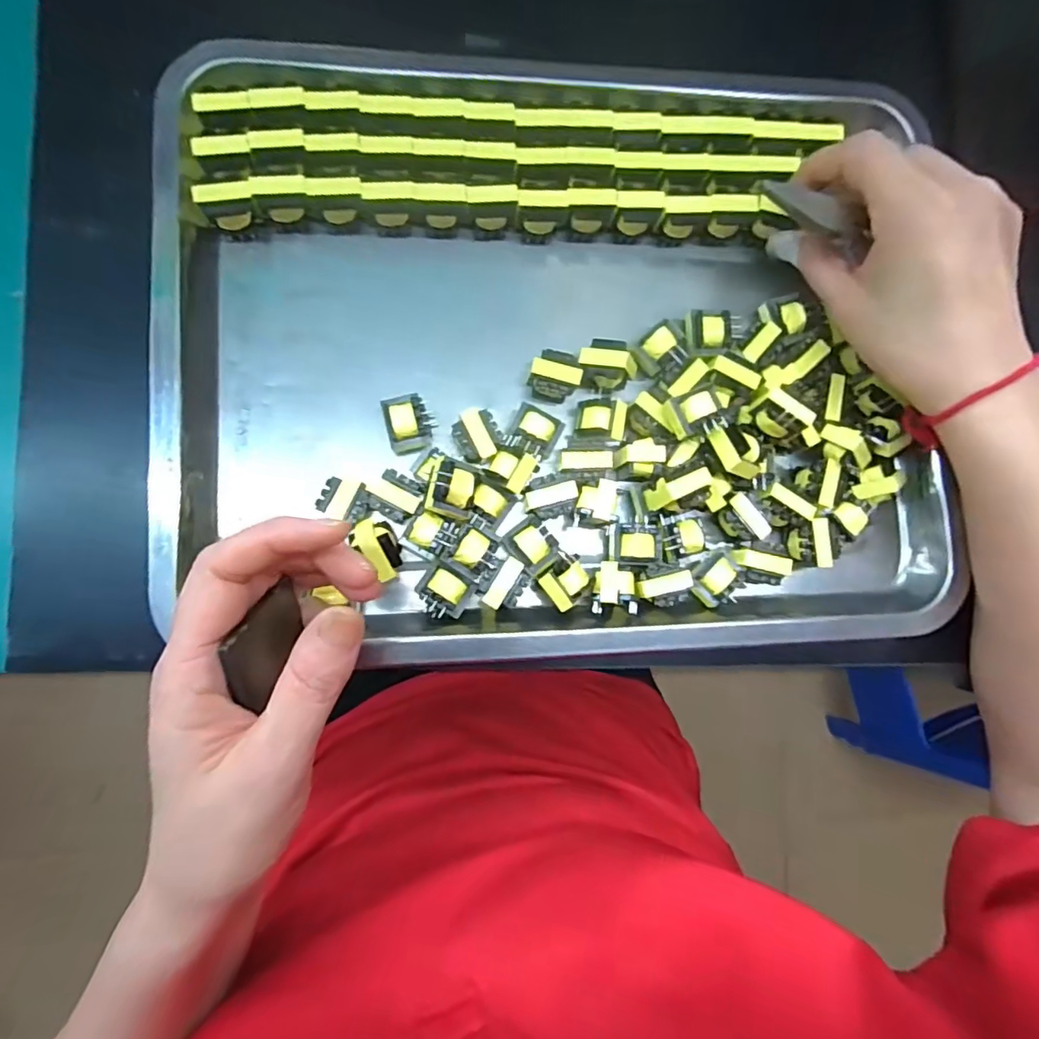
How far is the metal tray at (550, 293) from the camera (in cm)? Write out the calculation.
Edge pixels: (149, 503), (956, 503)
True span ≈ 39.8 cm
Apparent span = 956 - 149 = 807 px
Focal length ≈ 560 px
Distance = focal length * true span / apparent span = 560 * 39.8 / 807 = 27.6 cm
